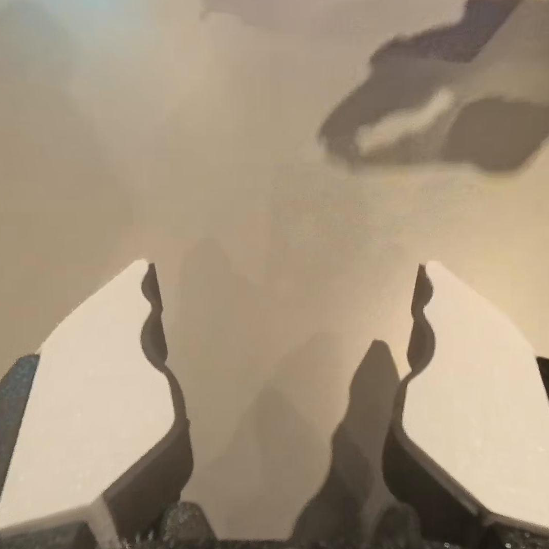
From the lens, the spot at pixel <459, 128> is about 9 in away.
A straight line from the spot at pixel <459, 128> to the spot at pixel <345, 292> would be 5 in long.
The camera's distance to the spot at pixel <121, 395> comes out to 3 in.
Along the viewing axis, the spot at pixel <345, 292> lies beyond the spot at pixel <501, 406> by 4 in.
